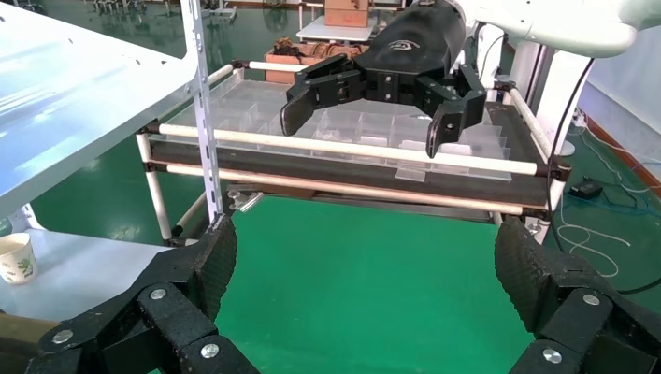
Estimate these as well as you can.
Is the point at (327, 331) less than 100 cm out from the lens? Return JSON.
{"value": true}
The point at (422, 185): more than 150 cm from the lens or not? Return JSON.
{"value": false}
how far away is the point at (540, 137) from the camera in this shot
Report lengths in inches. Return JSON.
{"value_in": 41.3}
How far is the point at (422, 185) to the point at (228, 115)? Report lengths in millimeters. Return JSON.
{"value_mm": 632}
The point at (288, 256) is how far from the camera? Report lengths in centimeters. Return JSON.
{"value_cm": 71.6}
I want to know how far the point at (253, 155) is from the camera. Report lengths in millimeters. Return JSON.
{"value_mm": 1100}
